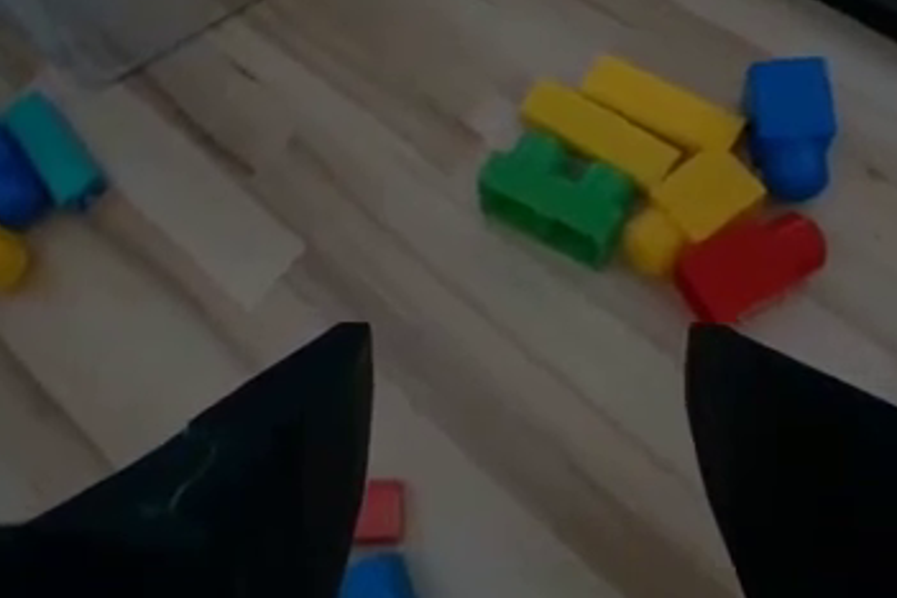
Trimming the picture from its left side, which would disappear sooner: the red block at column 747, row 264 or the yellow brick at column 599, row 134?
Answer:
the yellow brick
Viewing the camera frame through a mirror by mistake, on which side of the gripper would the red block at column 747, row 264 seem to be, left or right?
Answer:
left
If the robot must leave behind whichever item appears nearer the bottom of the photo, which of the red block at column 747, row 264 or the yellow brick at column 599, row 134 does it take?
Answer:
the yellow brick
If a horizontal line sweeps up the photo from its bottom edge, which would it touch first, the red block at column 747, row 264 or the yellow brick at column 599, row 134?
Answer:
the red block
